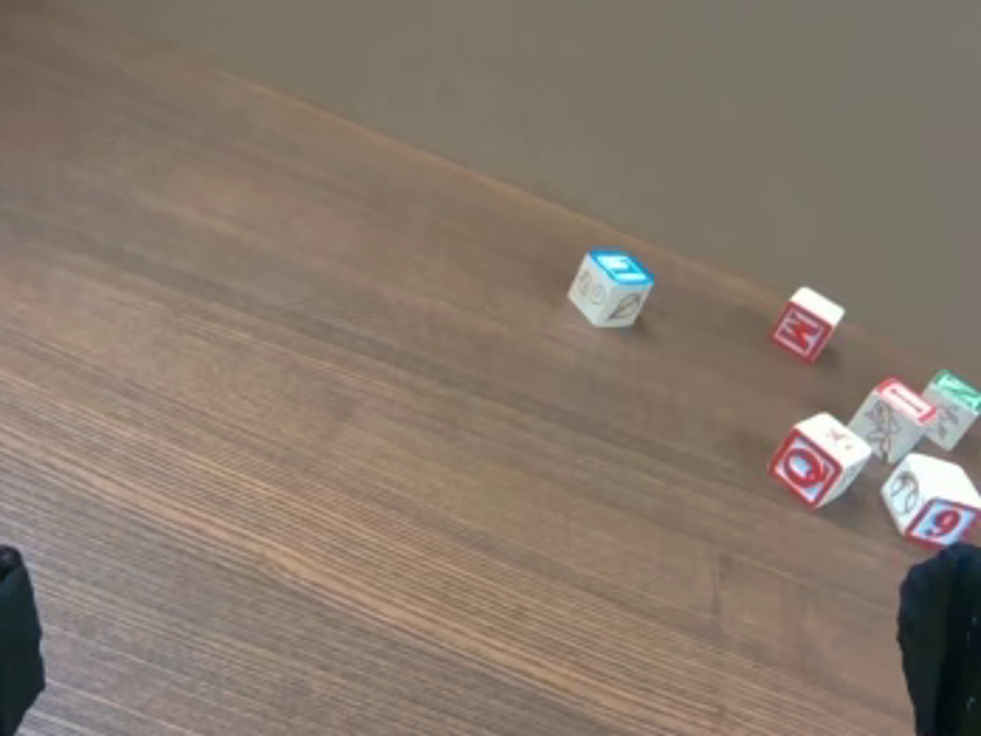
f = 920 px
Where's the white cube seen at (613, 283) relative to the claw, left or right?
right

Along the gripper's pointing direction, would the white cube seen at (613, 283) lie beyond a 0.23m advance? Yes or no?
yes

